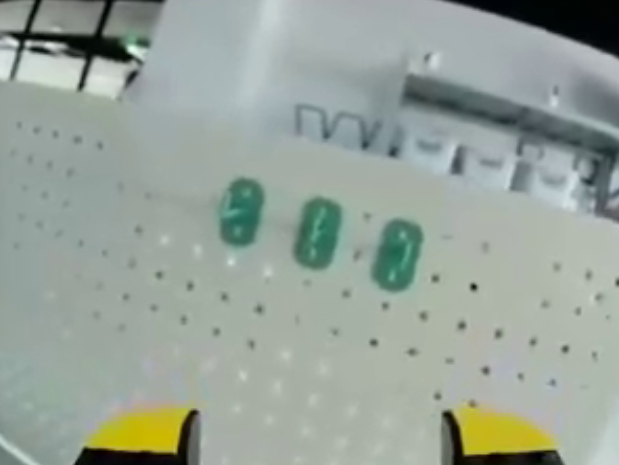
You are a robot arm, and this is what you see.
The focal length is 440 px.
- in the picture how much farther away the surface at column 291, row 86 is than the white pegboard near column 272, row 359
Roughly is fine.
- roughly 242 centimeters
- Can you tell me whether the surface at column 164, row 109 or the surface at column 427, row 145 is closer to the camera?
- the surface at column 164, row 109
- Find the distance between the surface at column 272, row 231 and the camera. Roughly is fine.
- roughly 28 centimeters
